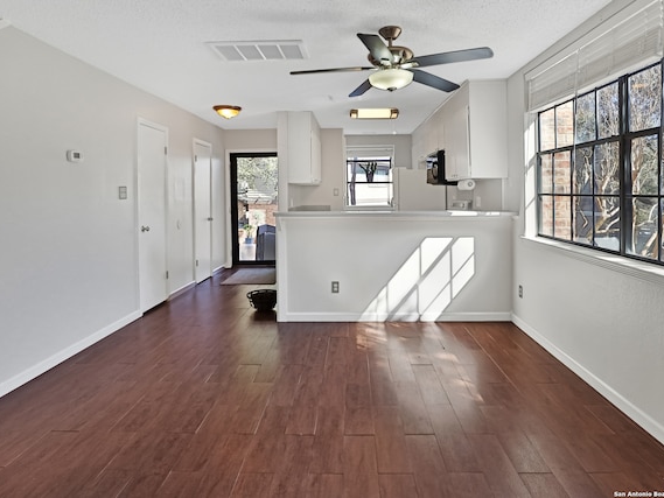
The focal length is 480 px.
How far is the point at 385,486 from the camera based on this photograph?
198cm

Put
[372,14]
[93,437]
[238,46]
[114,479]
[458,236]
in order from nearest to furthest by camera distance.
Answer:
[114,479], [93,437], [372,14], [238,46], [458,236]

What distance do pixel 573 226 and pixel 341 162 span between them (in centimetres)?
464

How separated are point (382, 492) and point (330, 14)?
2629 mm

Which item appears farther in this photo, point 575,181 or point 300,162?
point 300,162

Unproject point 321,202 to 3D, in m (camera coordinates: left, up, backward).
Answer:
(0.17, 0.74, -7.72)

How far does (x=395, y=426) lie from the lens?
2.51 m

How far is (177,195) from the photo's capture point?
609 centimetres

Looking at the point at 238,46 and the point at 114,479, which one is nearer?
the point at 114,479

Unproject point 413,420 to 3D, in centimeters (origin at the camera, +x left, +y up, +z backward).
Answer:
(-44, -91, -257)

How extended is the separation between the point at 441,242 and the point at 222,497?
10.5 ft

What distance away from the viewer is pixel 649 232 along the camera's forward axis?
257 cm

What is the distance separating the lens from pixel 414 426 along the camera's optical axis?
8.21ft

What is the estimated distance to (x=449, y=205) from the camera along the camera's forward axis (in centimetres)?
648

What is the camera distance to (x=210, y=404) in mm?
2822

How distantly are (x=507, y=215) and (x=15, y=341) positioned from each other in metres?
3.97

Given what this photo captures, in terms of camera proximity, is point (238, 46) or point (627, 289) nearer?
point (627, 289)

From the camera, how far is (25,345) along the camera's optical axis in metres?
3.24

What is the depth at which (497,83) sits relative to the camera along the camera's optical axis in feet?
14.8

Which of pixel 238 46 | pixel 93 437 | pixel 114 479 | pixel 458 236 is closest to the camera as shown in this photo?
pixel 114 479

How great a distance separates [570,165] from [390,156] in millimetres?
5151

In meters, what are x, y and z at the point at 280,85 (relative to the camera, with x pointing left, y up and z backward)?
(0.50, 1.61, -4.77)

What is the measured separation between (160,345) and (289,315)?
4.00 feet
